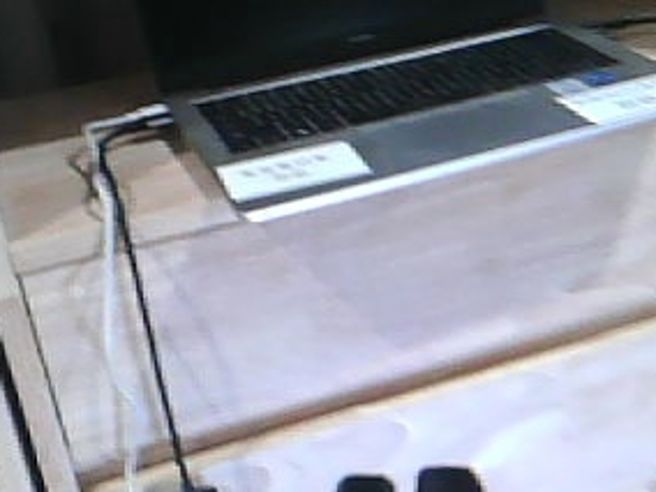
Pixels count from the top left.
Camera distance of point (x=197, y=354) in cm?
Answer:
Maybe 70.8 centimetres.
Could you check which is nearer to the camera, point (x=375, y=31) or point (x=172, y=322)?
Answer:
Point (x=172, y=322) sits closer.
Check whether point (x=354, y=326) lies at a greater depth than point (x=400, y=26).
Answer:
no
